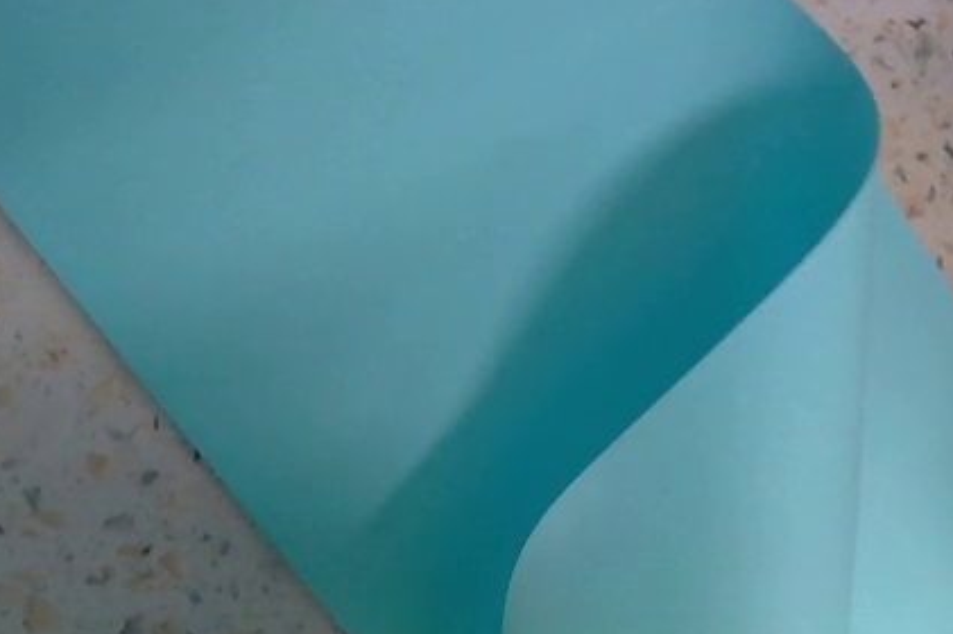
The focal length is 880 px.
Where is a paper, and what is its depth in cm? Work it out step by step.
Location: (471, 204)
Opposite edges: (245, 506), (822, 36)
Size in pixels = √((822 - 245)² + (506 - 36)²) = 744 px
True size ≈ 9.9 cm
Depth = focal length · true size / size in pixels = 880 · 9.9 / 744 = 11.7 cm
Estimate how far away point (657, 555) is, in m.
0.116
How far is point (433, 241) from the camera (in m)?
0.110
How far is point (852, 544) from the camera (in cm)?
12.2
